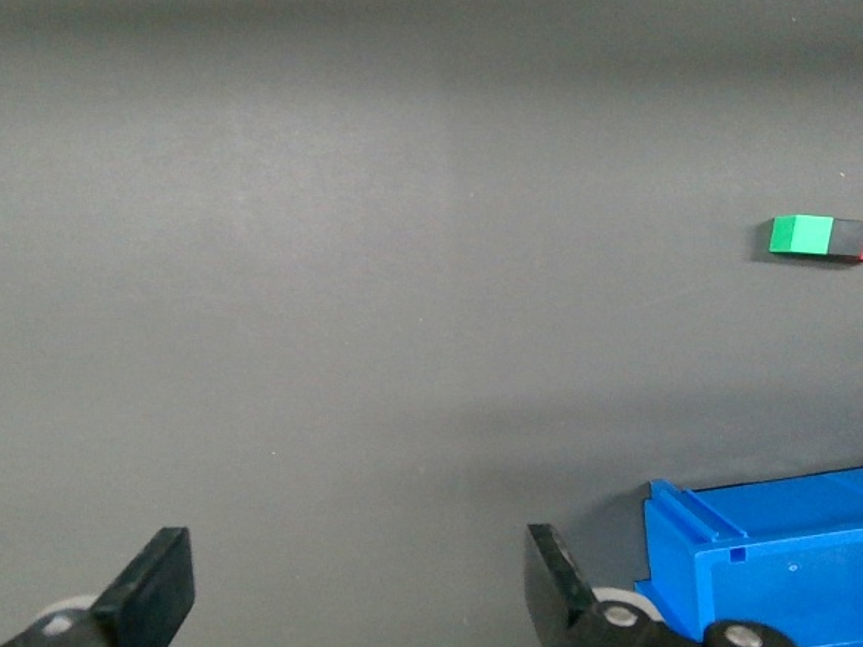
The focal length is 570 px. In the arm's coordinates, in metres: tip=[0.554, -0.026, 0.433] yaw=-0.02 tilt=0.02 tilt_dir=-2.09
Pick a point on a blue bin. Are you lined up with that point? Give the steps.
Blue bin: pixel (766, 551)
Spot straight below the gripper: (391, 362)
Offset right in the image: about 0.307 m
Offset up in the image: about -0.143 m
Image right, in the arm's axes = (cos(yaw), sin(yaw)) = (cos(-0.02), sin(-0.02)) = (1.000, -0.020)
Image up, in the arm's axes = (-sin(yaw), cos(yaw)) = (0.020, 1.000)
Move = offset right * image right + offset up * image up = 0.307 * (1.000, -0.020) + (-0.143) * (0.020, 1.000) = (0.304, -0.149) m
Goal = tip + move = (0.554, -0.026) + (0.304, -0.149) = (0.858, -0.175) m
Length of the move = sqrt(0.304^2 + (-0.149)^2) = 0.339 m
Lined up (within 0.02 m)? 0.339 >= 0.02, so no
